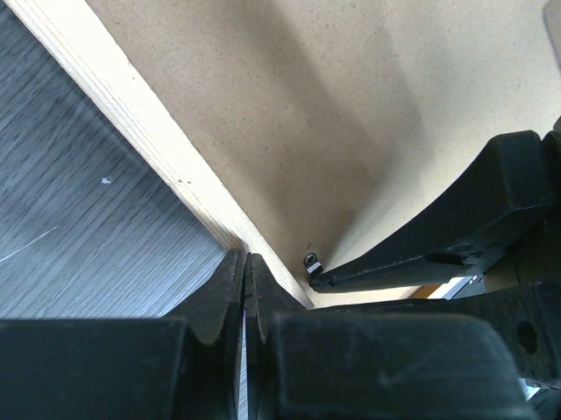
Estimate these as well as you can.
depth reading for point (156, 209): 14 centimetres.
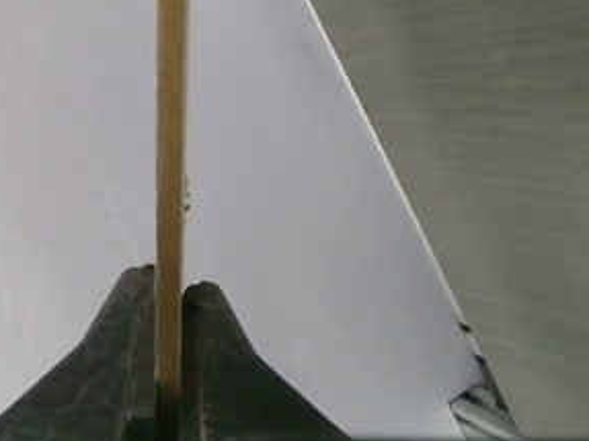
depth reading for point (193, 236): 65 centimetres.
